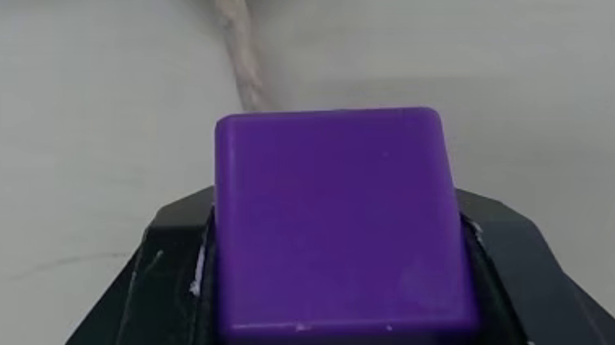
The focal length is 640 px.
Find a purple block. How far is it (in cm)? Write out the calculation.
Pixel: (347, 300)
Endpoints: (218, 259), (462, 250)
Size in the image = sqrt((462 - 218)^2 + (259 - 250)^2) = 244 px
Real size ≈ 2.7 cm
Distance from the camera = focal length * real size / size in the image = 640 * 2.7 / 244 = 7.1 cm
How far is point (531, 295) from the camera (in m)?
0.06
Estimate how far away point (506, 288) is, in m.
0.06
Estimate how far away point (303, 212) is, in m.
0.07
